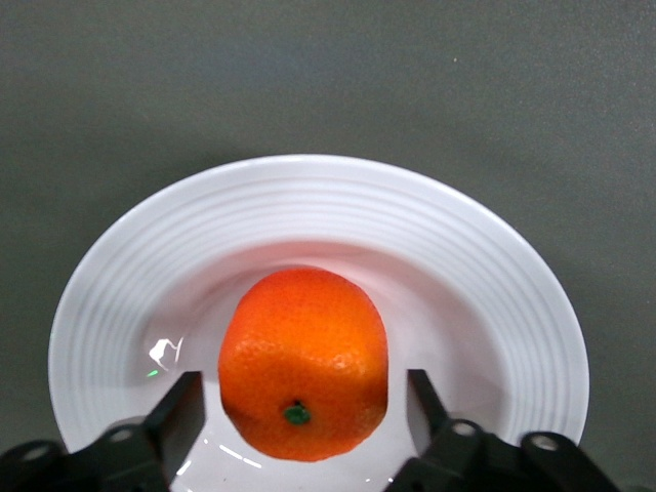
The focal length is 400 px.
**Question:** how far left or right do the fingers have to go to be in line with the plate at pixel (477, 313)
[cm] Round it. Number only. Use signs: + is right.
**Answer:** 7

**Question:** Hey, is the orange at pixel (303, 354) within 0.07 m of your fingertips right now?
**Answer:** yep

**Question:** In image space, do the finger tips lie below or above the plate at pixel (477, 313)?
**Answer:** below

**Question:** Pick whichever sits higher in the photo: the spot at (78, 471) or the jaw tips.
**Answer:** the jaw tips

